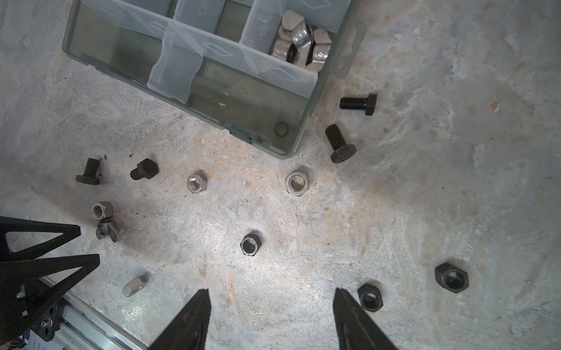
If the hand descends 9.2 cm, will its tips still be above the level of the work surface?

yep

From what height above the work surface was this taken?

22.0 cm

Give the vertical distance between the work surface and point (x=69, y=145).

0.0 cm

